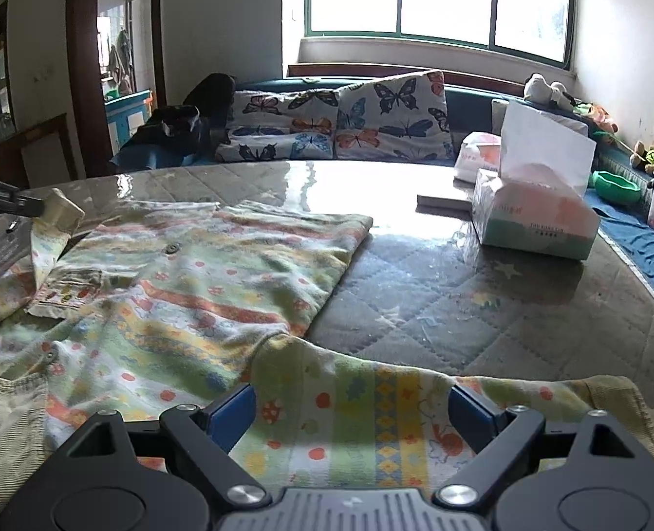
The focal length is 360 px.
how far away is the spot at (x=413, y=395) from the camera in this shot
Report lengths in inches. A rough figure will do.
7
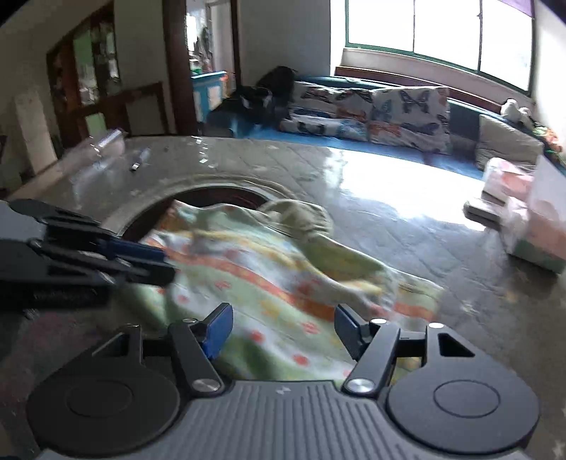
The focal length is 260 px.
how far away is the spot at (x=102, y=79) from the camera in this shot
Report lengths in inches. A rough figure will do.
89
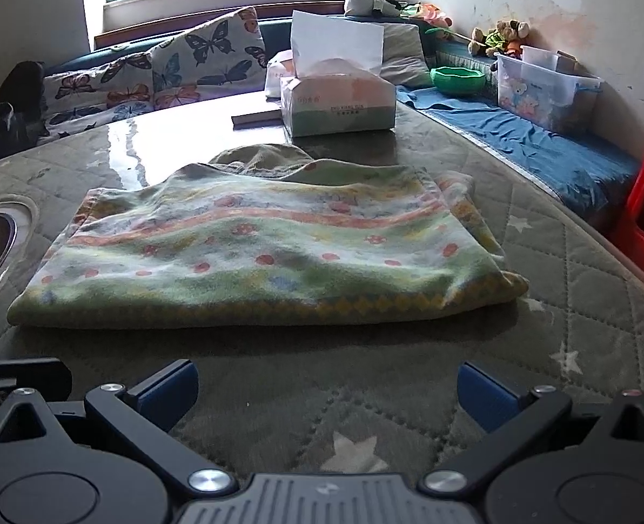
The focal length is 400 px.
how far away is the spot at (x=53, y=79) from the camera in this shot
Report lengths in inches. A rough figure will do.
58
